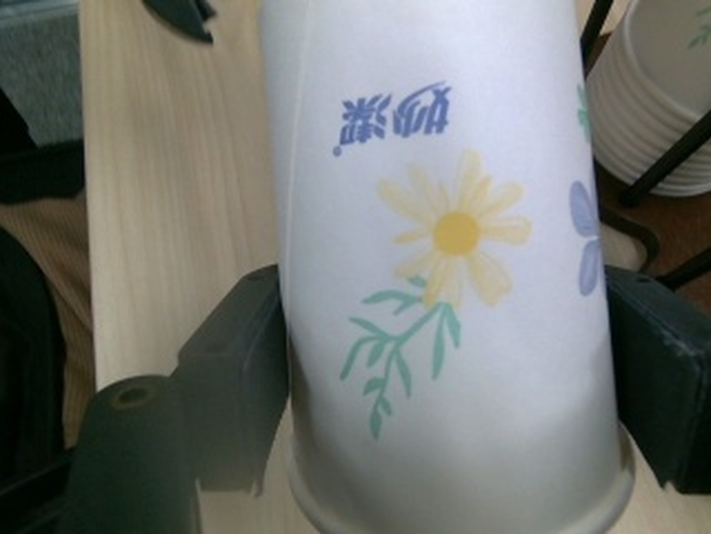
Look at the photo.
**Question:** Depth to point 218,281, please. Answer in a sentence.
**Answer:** The estimated depth of point 218,281 from the camera is 19.5 cm.

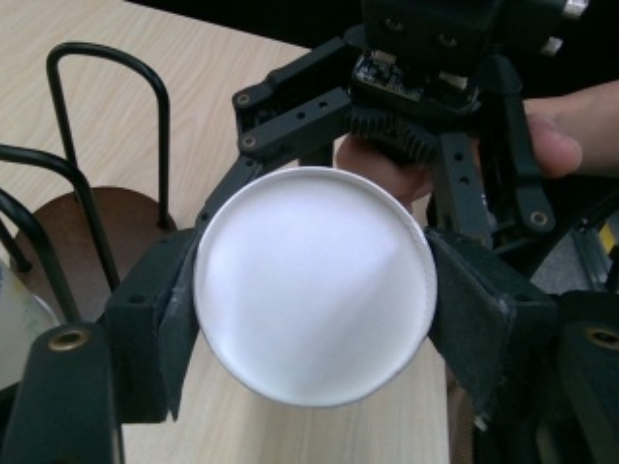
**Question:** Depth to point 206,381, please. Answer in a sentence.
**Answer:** The estimated depth of point 206,381 from the camera is 24.2 cm.

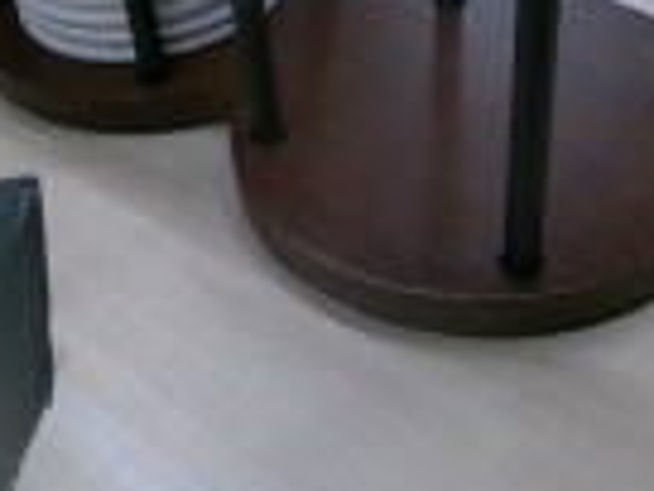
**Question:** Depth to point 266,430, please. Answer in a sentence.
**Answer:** The estimated depth of point 266,430 from the camera is 18.3 cm.

